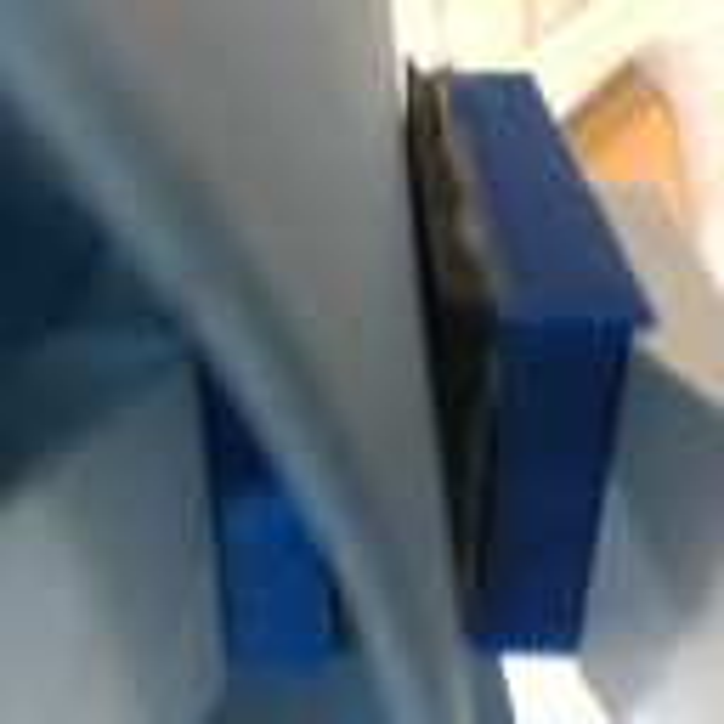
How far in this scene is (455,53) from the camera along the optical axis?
19.2 centimetres

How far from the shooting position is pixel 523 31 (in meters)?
0.194

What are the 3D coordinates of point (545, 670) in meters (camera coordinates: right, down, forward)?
(0.077, 0.098, 0.295)

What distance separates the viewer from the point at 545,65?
7.85 inches

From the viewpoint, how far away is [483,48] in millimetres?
193

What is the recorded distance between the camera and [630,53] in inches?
8.07

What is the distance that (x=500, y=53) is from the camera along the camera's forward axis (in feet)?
0.640

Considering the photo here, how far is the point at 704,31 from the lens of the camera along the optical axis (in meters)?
0.208

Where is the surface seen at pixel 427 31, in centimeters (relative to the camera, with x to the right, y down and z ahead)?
(1.7, -6.6, 18.9)

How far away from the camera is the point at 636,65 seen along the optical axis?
8.15 inches

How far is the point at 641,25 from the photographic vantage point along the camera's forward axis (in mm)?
203
